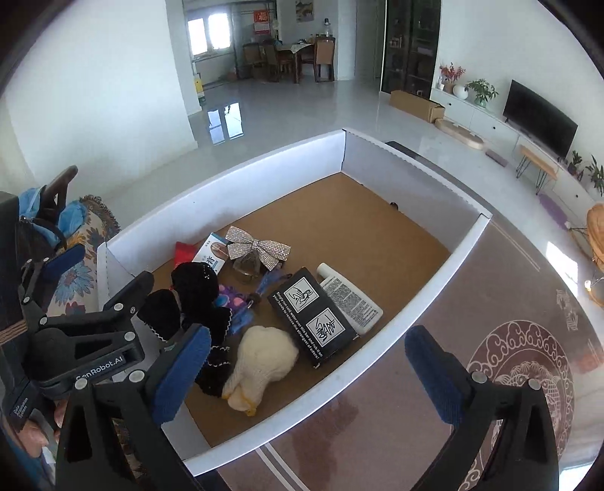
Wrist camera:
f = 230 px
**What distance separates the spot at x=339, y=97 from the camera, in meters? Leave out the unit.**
2.603

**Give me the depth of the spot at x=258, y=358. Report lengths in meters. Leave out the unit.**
0.227

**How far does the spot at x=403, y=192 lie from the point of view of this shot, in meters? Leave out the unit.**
0.367

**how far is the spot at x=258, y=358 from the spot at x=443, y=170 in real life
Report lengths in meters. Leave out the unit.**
0.600

